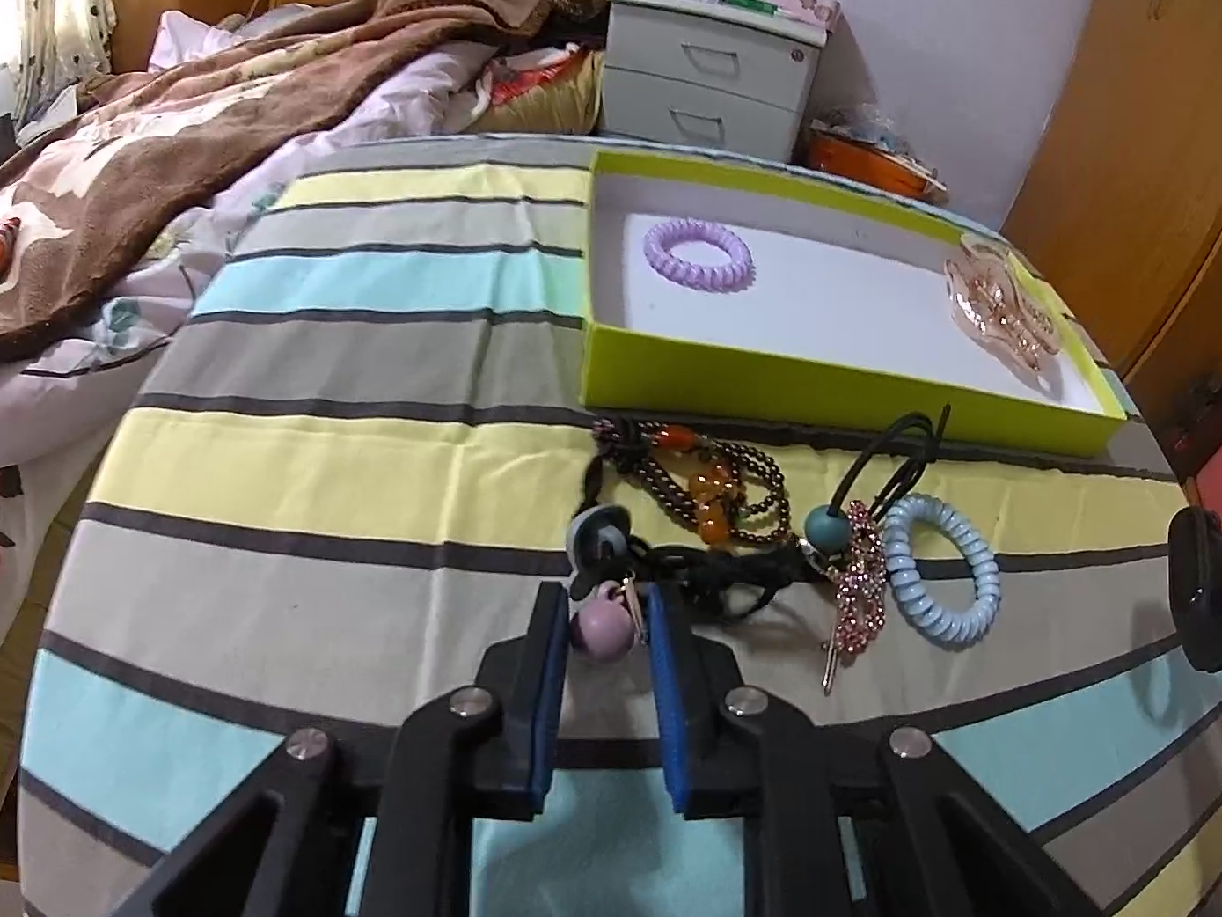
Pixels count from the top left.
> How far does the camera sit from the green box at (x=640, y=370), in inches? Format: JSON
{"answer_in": 6.5}
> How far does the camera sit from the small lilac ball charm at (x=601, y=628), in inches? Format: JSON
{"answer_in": 4.6}
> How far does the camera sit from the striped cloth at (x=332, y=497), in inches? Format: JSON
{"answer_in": 5.9}
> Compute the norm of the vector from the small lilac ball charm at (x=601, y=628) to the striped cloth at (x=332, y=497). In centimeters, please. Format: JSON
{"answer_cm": 9.2}
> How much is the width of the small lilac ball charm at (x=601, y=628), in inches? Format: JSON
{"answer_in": 0.6}
